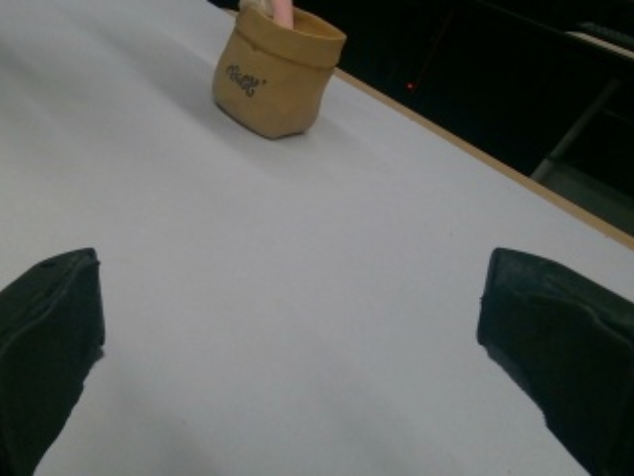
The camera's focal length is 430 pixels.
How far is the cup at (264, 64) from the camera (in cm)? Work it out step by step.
Physical size ≈ 7.8 cm
Opposite edges: (224, 48), (323, 87)
Size in the image = √((323 − 224)² + (87 − 48)²) = 106 px
Distance = focal length × physical size ÷ size in the image = 430 × 7.8 ÷ 106 = 31.6 cm
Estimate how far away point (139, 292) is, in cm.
17.7
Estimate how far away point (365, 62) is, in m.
1.720
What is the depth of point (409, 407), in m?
0.169
